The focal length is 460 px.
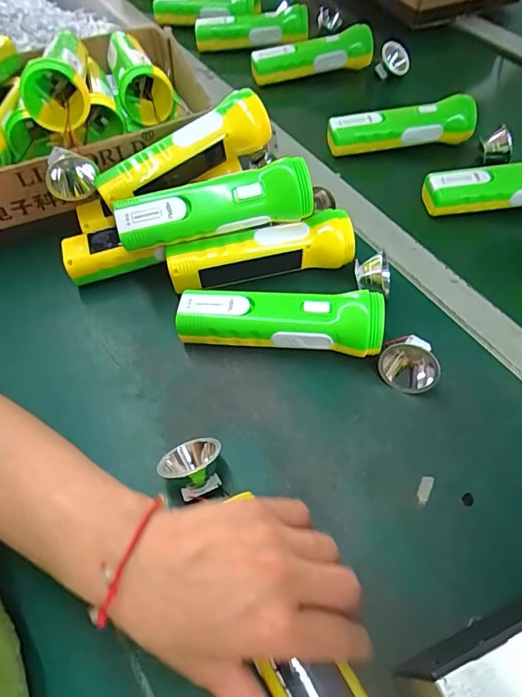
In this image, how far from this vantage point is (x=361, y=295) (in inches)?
14.52

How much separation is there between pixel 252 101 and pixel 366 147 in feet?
0.652

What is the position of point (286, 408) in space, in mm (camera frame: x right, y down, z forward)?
(20, 47, 361)

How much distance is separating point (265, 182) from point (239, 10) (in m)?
0.554

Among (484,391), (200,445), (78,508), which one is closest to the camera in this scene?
(78,508)

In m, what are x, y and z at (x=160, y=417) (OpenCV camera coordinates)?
(-0.079, 0.054, 0.358)

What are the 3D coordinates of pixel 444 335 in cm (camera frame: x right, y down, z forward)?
(15.9, -1.2, 39.7)

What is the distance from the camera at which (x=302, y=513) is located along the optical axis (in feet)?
0.858

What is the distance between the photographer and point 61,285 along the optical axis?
42.4 cm

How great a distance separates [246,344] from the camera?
378mm

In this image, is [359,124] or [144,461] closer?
[144,461]

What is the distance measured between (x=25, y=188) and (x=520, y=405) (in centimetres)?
46.8

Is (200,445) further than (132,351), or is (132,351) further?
(132,351)

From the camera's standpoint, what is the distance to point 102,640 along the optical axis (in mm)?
295

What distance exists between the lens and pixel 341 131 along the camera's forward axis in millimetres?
546

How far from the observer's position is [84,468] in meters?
0.246

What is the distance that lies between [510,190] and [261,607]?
1.563 feet

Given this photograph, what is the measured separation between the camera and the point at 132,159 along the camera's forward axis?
410 mm

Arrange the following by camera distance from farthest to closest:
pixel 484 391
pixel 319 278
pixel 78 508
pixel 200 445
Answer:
pixel 319 278 → pixel 484 391 → pixel 200 445 → pixel 78 508

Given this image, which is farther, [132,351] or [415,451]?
[132,351]

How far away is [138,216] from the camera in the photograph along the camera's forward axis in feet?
1.255

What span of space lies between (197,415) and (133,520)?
0.445 ft

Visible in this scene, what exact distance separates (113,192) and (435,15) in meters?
0.770
